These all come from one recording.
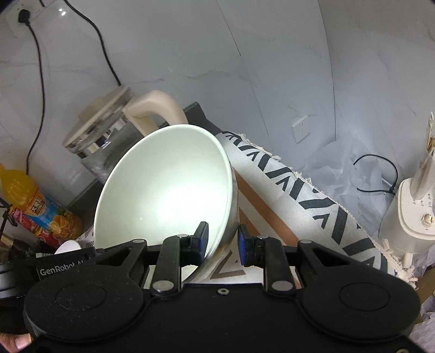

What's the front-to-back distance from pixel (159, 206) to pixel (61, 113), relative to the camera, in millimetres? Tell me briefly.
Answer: Approximately 126 millimeters.
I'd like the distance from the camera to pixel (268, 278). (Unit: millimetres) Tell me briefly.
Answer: Pixel (268, 278) sits about 61 millimeters away.
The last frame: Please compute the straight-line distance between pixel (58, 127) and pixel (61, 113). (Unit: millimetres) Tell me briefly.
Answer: Looks like 37 millimeters.
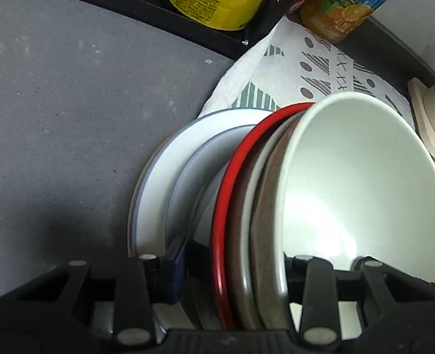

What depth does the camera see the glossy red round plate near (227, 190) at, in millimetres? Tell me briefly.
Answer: Estimated at 126 millimeters.
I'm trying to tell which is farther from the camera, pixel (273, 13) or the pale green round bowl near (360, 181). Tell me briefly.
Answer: The farther one is pixel (273, 13).
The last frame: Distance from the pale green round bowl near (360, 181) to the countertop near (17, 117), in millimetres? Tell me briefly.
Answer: Straight line: 256 millimeters.
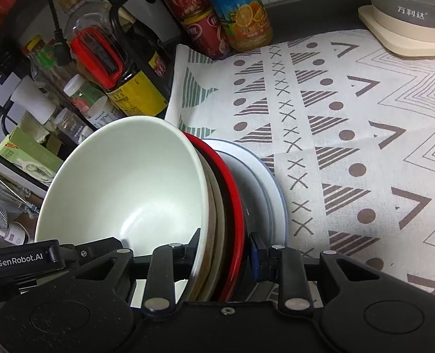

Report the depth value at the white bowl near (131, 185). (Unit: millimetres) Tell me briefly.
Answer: Somewhere near 184 millimeters.
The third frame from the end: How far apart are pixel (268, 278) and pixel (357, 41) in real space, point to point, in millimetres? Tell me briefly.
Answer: Just about 769 millimeters.
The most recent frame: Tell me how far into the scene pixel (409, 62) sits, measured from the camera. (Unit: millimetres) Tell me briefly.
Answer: Somewhere near 230 millimeters.
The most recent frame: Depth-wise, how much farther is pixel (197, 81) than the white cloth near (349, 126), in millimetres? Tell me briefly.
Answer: It's 134 millimeters deeper.
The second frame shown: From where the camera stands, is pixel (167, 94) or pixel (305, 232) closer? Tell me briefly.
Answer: Pixel (305, 232) is in front.
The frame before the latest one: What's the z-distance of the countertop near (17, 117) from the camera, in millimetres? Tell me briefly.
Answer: Looks like 211 millimeters.
